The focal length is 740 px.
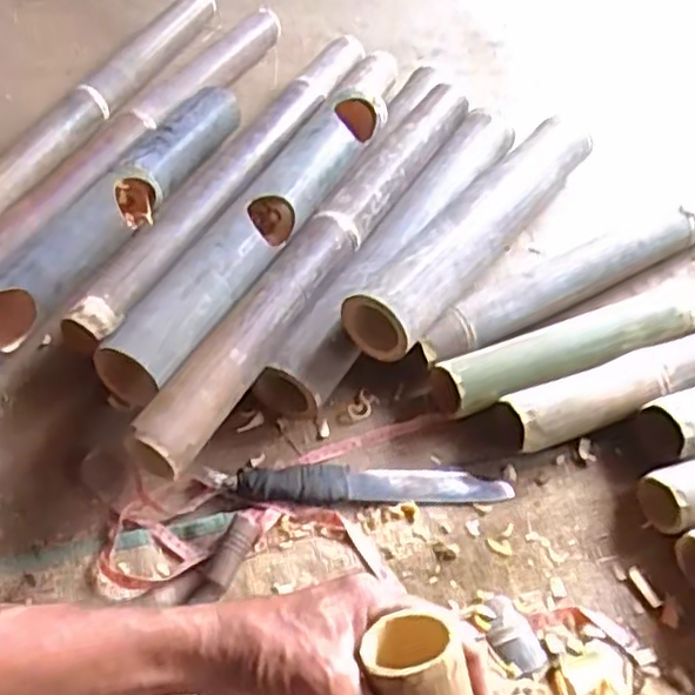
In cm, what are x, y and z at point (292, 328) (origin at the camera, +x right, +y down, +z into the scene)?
(-5.4, -1.9, 71.5)

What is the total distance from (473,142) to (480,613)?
53.6 cm

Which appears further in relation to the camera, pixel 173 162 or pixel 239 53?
pixel 239 53

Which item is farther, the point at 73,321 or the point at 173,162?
the point at 173,162

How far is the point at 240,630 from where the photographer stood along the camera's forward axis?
0.399m

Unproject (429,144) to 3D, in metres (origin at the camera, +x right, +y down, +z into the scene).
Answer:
(0.097, -0.240, 0.874)

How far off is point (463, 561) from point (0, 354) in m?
0.481

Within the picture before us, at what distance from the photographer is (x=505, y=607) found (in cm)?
65.1

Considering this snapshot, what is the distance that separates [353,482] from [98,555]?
0.234 m

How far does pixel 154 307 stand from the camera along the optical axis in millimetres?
655

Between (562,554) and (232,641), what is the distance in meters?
0.386

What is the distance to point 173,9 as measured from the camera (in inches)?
40.61

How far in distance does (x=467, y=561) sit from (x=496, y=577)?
0.028m

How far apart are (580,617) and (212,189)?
0.567 m

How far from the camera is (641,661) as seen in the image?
0.642 meters

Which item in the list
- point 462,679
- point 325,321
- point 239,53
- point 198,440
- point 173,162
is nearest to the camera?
point 462,679

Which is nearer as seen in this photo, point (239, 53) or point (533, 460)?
point (533, 460)

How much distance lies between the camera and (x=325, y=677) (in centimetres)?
38.4

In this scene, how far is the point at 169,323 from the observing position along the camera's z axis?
0.655 meters

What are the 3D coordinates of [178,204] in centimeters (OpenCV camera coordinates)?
(-20.1, -17.0, 86.2)

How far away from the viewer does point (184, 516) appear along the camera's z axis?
671 mm

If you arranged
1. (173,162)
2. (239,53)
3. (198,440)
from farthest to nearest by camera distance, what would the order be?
(239,53)
(173,162)
(198,440)

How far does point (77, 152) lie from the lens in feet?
2.913
